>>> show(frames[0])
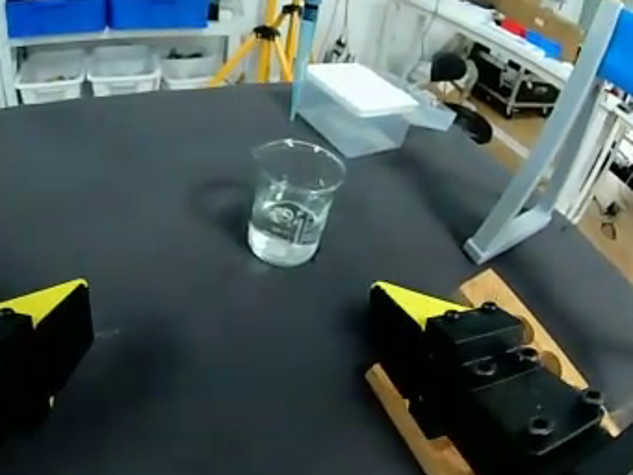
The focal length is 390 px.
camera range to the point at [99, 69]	1.51 meters.
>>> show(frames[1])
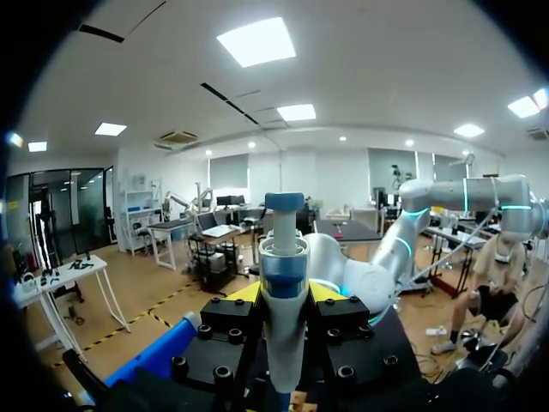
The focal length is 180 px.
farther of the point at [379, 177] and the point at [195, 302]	The point at [379, 177].
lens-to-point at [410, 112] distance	2.19 meters.
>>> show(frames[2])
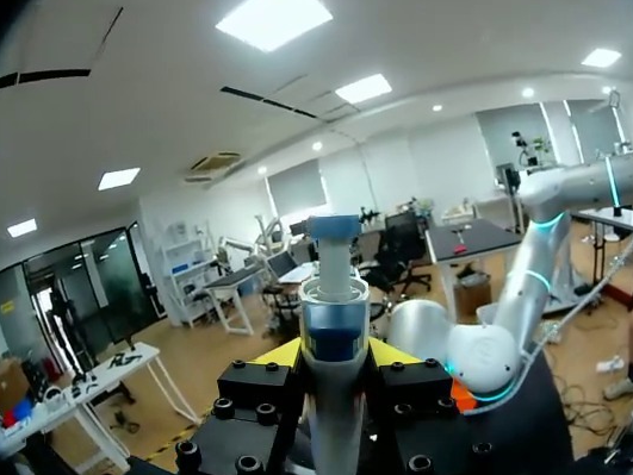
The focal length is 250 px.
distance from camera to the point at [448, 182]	4.50 meters.
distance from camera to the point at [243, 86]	2.01 meters.
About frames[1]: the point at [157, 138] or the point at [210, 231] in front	The point at [210, 231].
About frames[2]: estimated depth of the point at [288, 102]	2.69 meters.
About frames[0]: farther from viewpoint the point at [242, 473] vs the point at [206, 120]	The point at [206, 120].
